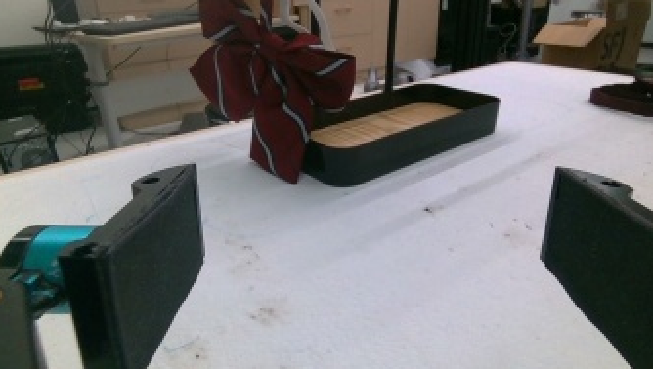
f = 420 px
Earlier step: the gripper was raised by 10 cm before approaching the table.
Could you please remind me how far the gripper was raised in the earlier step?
10 cm
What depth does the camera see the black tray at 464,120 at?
35.5 centimeters
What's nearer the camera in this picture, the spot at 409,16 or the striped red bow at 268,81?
the striped red bow at 268,81
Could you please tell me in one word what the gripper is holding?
Nothing
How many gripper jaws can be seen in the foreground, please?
Two jaws
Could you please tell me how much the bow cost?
I'm afraid I can't tell the bow's price from a photo.
